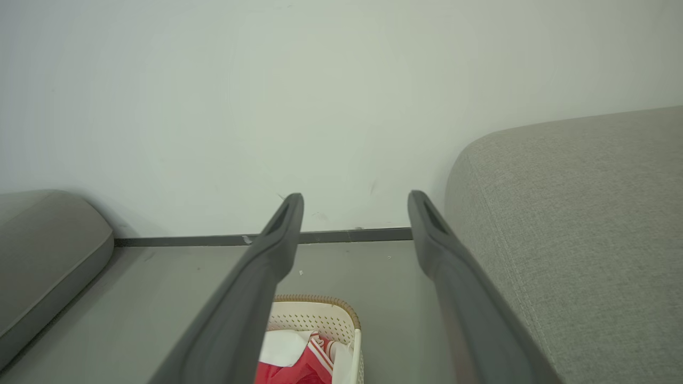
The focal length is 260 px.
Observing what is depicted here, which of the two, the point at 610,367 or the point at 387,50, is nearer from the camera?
the point at 610,367

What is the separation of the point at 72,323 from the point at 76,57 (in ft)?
2.44

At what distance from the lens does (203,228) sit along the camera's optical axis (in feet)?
2.84

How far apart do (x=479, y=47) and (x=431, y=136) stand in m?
0.17

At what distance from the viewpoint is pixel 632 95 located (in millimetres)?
404

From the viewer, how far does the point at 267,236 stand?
0.281ft

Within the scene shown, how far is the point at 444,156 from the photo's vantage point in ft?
1.78

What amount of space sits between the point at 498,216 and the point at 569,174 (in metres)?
0.08

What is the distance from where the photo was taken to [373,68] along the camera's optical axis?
1.543ft

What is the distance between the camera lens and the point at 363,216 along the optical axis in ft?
2.29

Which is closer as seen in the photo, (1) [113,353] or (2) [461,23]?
(2) [461,23]

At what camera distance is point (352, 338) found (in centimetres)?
46.1

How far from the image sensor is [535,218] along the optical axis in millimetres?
257

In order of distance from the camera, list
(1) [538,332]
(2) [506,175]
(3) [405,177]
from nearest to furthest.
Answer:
(1) [538,332], (2) [506,175], (3) [405,177]

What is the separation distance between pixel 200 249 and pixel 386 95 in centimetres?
79.2

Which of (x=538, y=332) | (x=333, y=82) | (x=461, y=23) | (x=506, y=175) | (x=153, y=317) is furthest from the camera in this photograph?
(x=153, y=317)

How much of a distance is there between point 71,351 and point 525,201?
107.9 centimetres

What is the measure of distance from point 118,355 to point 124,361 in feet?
0.11

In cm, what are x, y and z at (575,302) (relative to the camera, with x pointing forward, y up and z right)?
(19.0, -8.4, 17.2)

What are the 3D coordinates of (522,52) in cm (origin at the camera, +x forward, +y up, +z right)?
(40.6, 21.0, 27.8)

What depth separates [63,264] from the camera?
76.9 cm

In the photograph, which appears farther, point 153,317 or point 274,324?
point 153,317

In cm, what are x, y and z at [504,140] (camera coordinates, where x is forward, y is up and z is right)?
(38.8, 6.9, 23.7)
